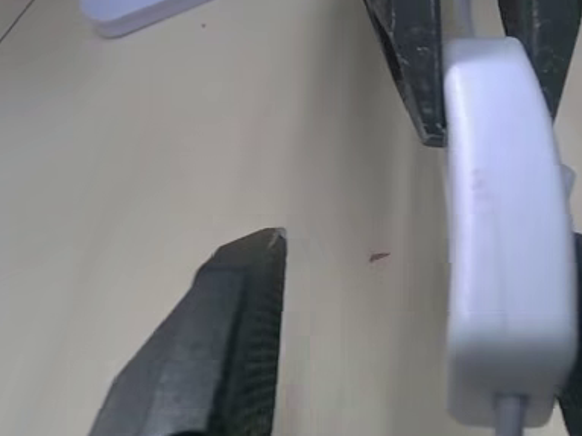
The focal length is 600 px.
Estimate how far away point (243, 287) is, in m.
0.08
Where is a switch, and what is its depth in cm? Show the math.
Location: (508, 221)
Edges: (449, 232), (572, 231)
Apparent span = sqrt((572 - 449)^2 + (232 - 231)^2) = 123 px
Real span ≈ 1.4 cm
Distance = focal length * real span / apparent span = 600 * 1.4 / 123 = 6.8 cm
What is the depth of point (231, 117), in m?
0.25
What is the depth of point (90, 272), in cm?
21.5
